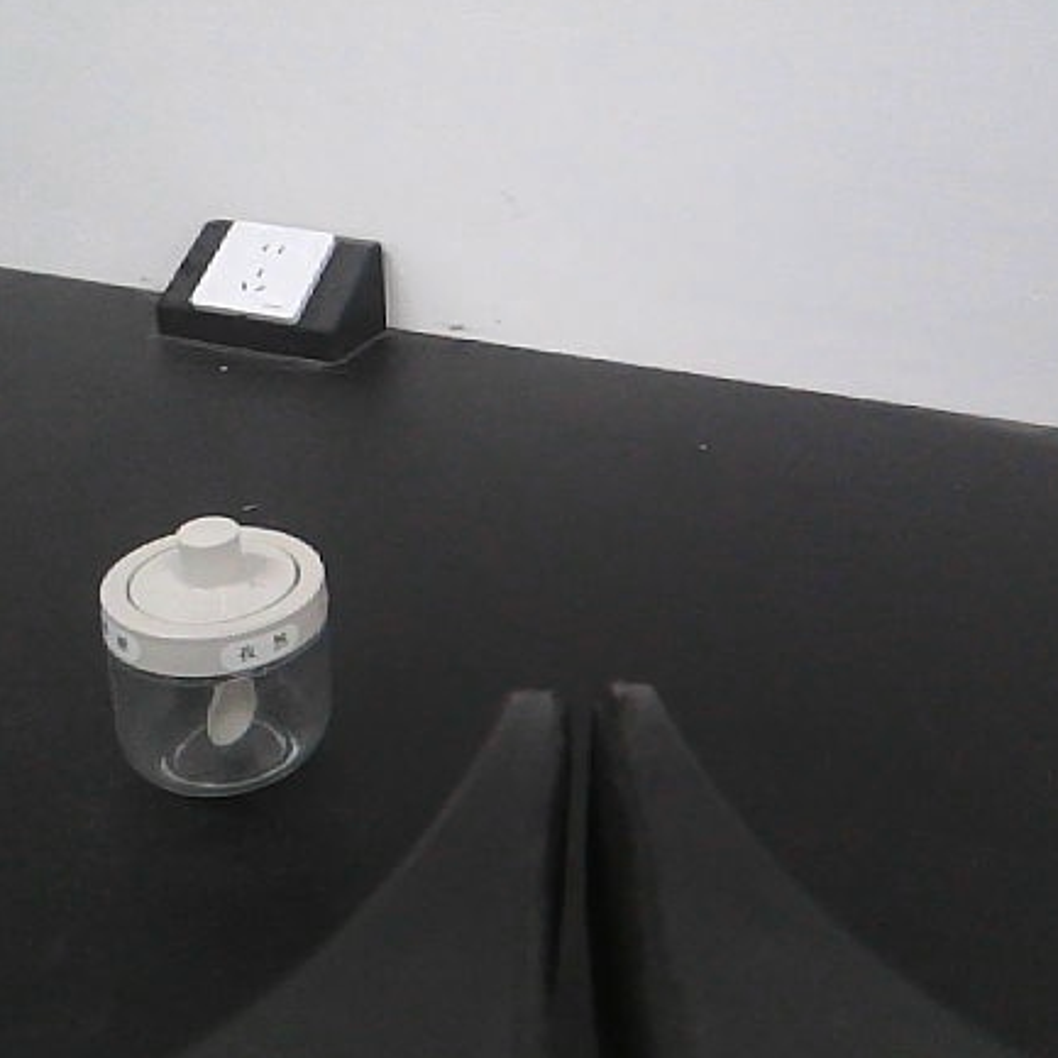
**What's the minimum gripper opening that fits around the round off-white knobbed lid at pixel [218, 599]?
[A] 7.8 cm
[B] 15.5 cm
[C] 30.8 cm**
[A]

